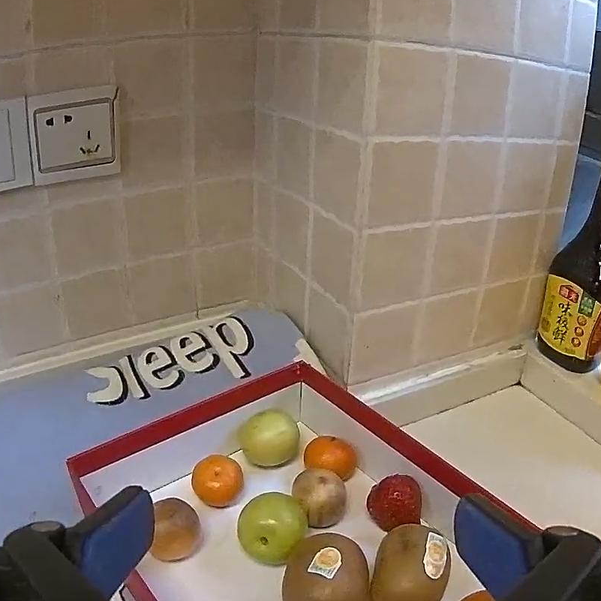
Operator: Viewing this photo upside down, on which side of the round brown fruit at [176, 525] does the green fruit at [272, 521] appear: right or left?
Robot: left
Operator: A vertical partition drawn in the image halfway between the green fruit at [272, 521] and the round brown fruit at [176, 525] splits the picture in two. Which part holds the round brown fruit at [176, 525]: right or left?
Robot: left
